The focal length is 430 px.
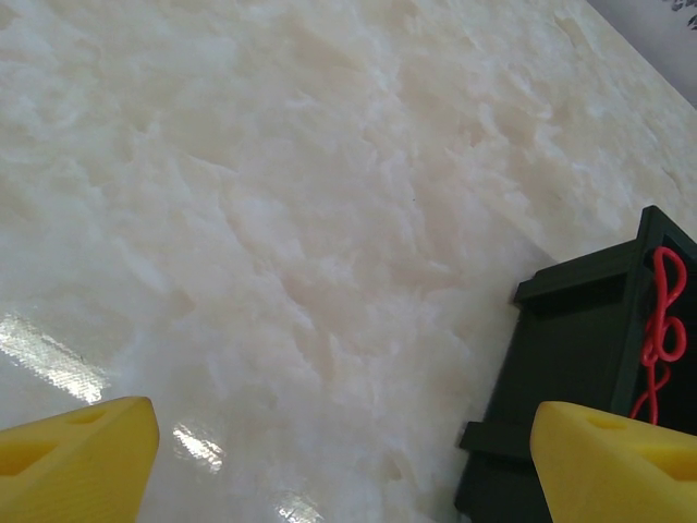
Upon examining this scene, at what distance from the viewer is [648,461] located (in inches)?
2.68

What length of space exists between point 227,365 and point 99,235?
0.075 meters

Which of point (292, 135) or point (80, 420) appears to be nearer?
point (80, 420)

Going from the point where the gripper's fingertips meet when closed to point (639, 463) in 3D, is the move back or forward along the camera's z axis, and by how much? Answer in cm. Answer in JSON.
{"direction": "back", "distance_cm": 2.8}

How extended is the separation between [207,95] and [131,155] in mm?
50

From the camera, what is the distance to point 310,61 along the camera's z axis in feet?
0.802

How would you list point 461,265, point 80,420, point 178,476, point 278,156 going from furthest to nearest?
1. point 461,265
2. point 278,156
3. point 178,476
4. point 80,420

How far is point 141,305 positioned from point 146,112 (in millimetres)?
91

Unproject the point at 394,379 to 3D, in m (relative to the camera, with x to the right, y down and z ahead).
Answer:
(0.026, 0.056, 0.210)

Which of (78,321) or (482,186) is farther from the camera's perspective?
(482,186)

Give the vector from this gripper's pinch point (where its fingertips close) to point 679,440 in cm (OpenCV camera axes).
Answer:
(5.7, -0.4, -2.1)

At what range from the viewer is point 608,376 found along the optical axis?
0.163 m

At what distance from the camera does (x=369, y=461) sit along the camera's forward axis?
7.63 inches

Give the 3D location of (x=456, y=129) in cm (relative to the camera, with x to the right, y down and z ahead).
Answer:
(7.5, -8.8, 27.6)

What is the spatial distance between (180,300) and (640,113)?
41.3 centimetres

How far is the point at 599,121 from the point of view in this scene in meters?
0.346

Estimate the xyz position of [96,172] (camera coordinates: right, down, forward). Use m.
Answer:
(-0.105, -0.039, 0.182)

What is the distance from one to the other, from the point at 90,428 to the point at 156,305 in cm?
10.7

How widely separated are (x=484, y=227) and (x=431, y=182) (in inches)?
1.69

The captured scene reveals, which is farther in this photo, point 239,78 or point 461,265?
point 461,265

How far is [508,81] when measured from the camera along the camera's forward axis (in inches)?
12.27

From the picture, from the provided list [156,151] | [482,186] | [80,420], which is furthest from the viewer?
[482,186]

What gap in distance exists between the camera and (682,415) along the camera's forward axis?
0.233 meters

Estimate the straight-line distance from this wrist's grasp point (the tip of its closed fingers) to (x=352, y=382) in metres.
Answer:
0.109

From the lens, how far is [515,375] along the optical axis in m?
0.223

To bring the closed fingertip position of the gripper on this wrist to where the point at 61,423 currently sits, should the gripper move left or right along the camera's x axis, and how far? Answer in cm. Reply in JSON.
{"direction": "left", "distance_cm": 5.2}

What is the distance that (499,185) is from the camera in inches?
10.92
